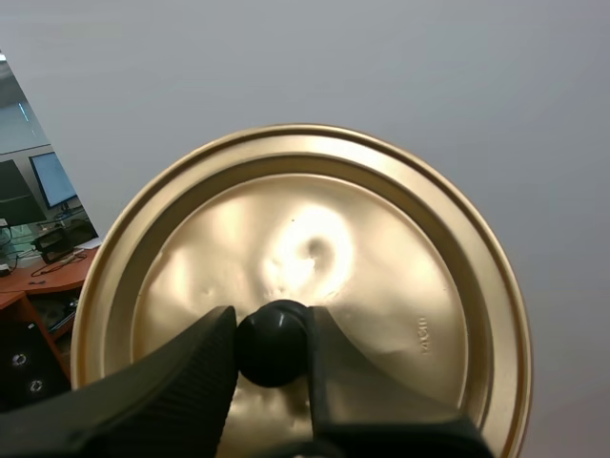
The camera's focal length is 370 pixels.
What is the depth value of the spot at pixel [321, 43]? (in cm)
32.5 cm

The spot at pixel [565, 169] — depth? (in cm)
32.7 cm

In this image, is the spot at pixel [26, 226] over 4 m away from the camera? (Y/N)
N

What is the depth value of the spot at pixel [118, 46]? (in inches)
14.4 in

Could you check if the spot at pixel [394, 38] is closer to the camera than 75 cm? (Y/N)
Y

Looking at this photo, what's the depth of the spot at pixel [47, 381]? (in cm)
192.5 cm

